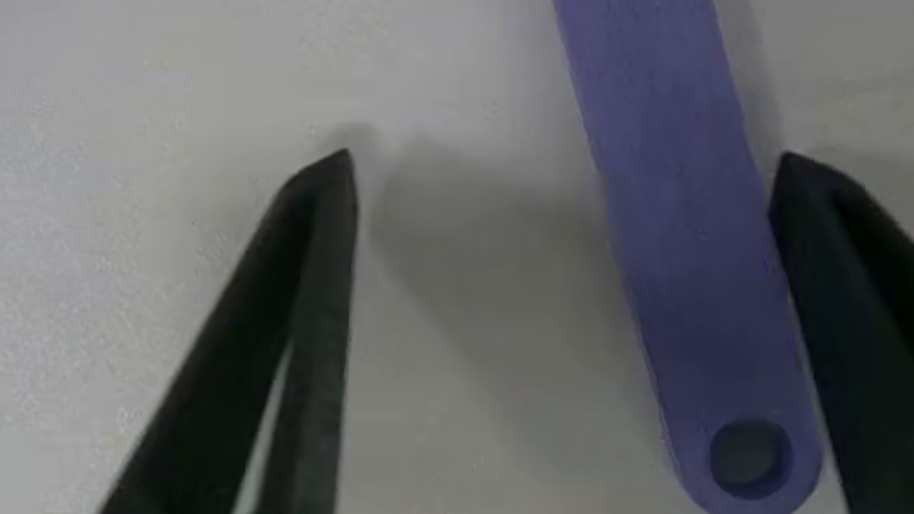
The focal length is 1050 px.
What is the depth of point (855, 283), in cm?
9.5
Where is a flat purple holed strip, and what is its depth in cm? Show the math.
Location: (672, 167)
Edge pixels: (603, 177), (748, 141)
Size in pixels = sqrt((748 - 603)^2 + (177 - 141)^2) = 149 px
Real size ≈ 1.8 cm
Depth = focal length * real size / size in pixels = 1050 * 1.8 / 149 = 12.7 cm
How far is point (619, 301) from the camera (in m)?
0.134
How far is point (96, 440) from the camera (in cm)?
13.7
